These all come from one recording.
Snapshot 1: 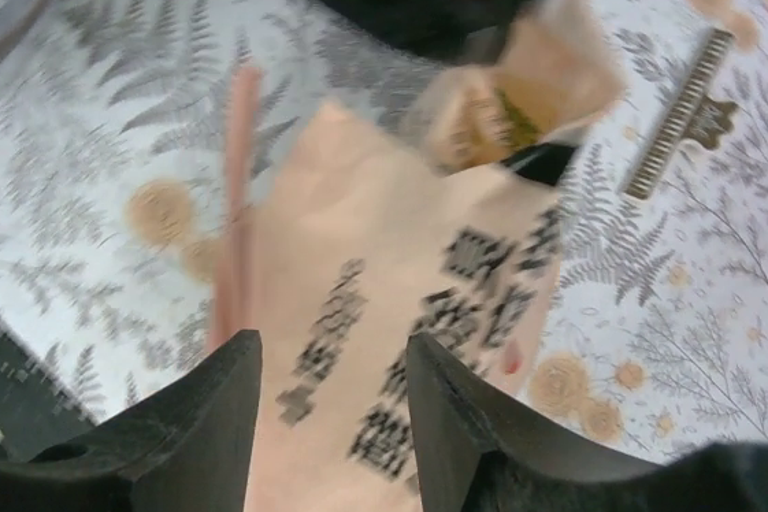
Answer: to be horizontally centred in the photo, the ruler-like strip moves left.
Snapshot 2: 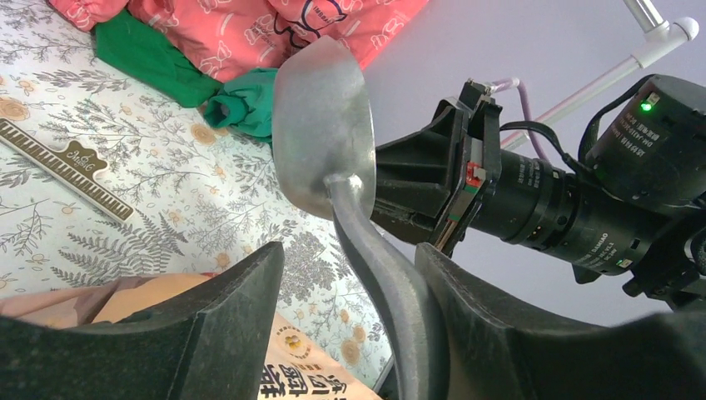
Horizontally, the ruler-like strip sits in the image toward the left.
